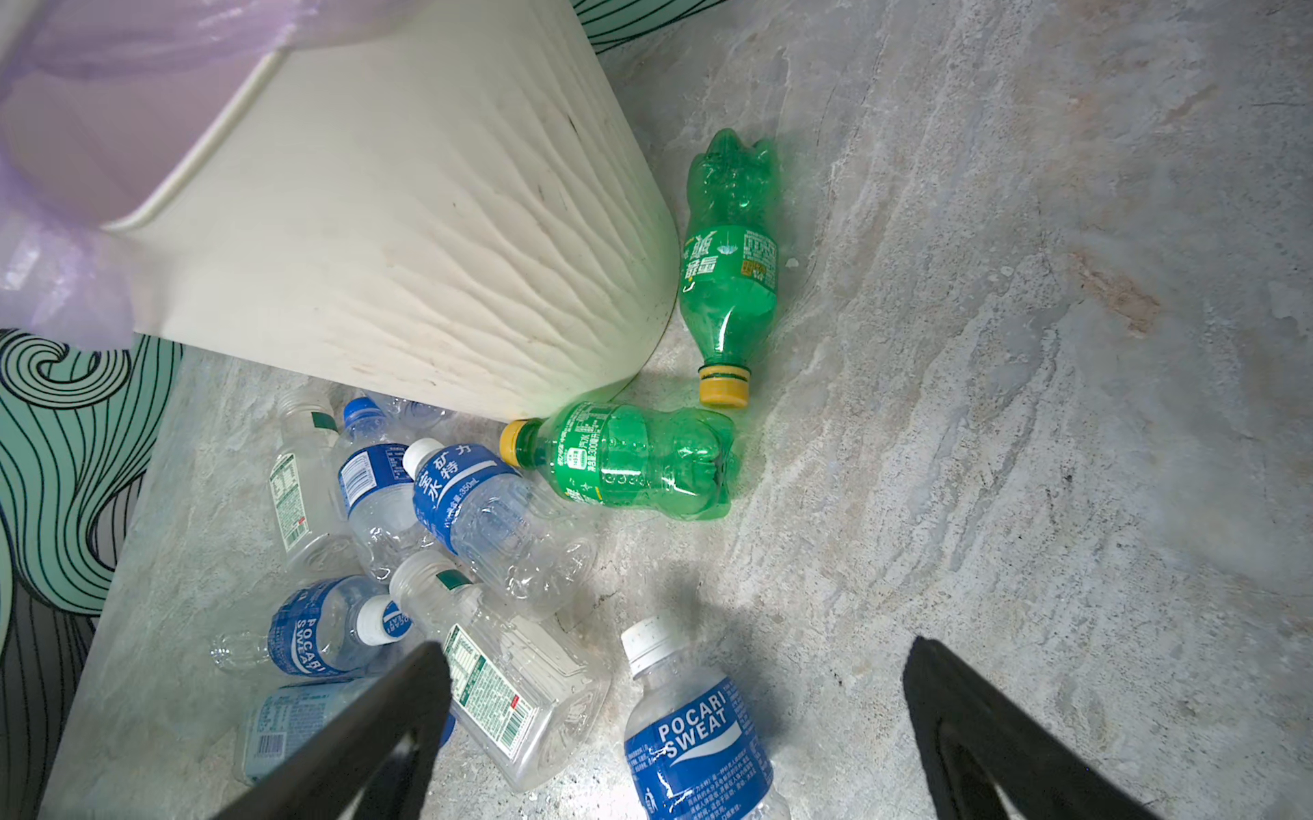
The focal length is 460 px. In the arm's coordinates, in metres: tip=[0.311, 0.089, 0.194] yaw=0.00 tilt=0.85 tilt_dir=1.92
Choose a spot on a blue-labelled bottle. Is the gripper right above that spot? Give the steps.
Blue-labelled bottle: at (701, 745)
Where the gripper would land: (792, 602)
Gap right in the image ≈ -0.037 m
Gap up in the image ≈ -0.054 m
Image right, in the arm's axes = (cos(yaw), sin(yaw)) = (cos(0.00), sin(0.00)) = (1.000, 0.000)
Image up, in the arm's axes = (-sin(yaw), cos(yaw)) = (0.000, 1.000)
Move = gap right * image right + gap up * image up = -0.037 * (1.000, 0.000) + (-0.054) * (0.000, 1.000) = (-0.037, -0.054) m
New position = tip + move = (0.311, 0.089) + (-0.037, -0.054) = (0.274, 0.035) m
Distance to move = sqrt((-0.037)^2 + (-0.054)^2) = 0.065 m
Lined up (within 0.02 m)? 0.065 >= 0.02, so no
